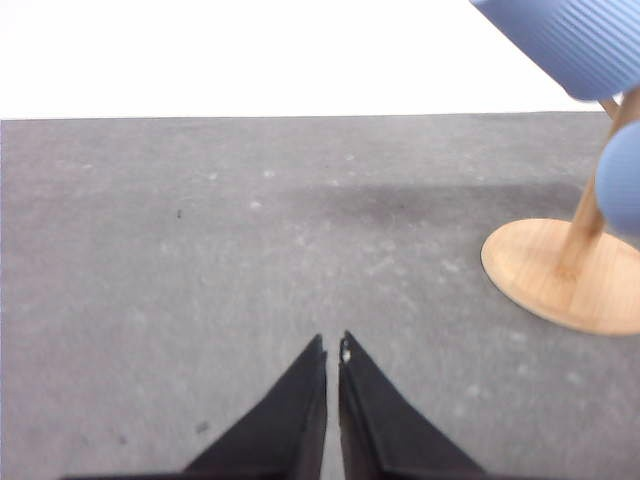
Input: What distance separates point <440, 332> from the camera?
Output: 34.7 cm.
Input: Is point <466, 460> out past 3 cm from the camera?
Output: Yes.
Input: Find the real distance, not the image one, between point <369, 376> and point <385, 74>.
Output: 67.2 cm.
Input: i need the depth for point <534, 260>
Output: 41.0 cm.
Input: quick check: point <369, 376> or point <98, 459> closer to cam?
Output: Point <369, 376>.
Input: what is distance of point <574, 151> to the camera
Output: 64.7 cm.
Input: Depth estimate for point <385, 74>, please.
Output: 70.5 cm.
